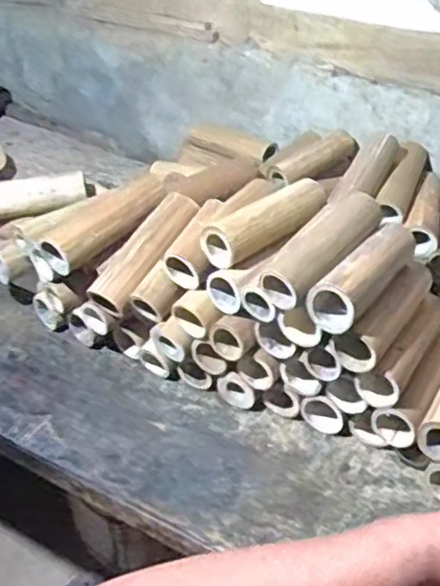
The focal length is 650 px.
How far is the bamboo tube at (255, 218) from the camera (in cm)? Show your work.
Edges: (204, 254), (327, 191)
Physical span ≈ 17.2 cm
Apparent span = sqrt((327 - 204)^2 + (254 - 191)^2) = 138 px
Distance from the camera = focal length * physical span / apparent span = 650 * 17.2 / 138 = 81.0 cm
